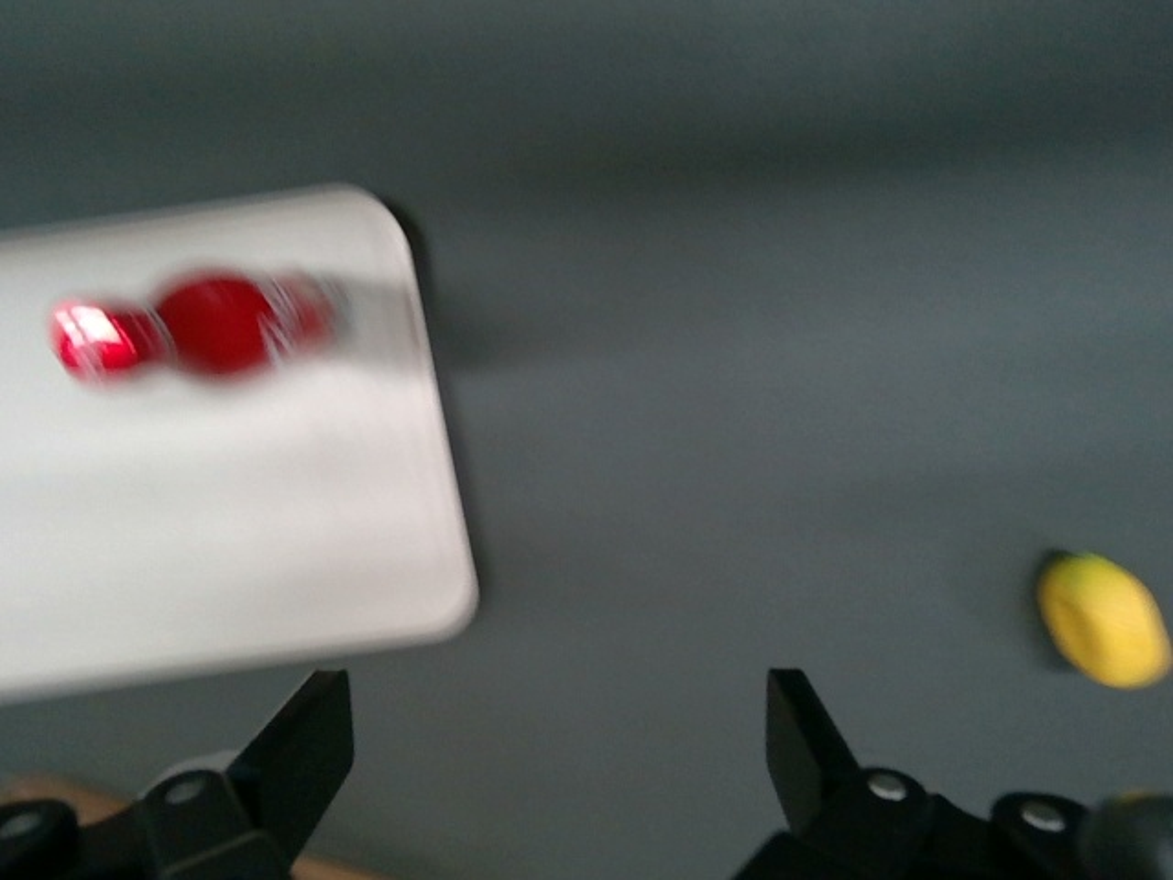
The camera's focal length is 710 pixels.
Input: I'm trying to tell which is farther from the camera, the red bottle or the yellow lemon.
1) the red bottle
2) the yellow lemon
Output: 2
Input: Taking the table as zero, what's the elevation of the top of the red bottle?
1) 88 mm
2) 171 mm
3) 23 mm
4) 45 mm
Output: 2
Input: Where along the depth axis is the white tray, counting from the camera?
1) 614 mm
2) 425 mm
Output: 2
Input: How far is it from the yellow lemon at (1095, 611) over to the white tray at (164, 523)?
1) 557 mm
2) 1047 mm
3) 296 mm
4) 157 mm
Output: 1
